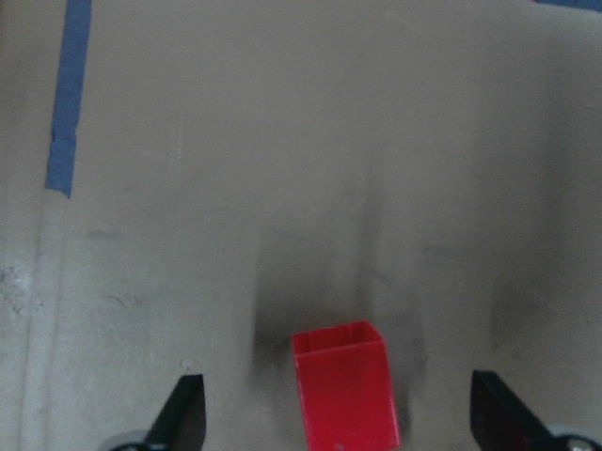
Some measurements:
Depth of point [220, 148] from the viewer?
0.177 meters
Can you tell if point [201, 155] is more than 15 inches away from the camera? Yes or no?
No
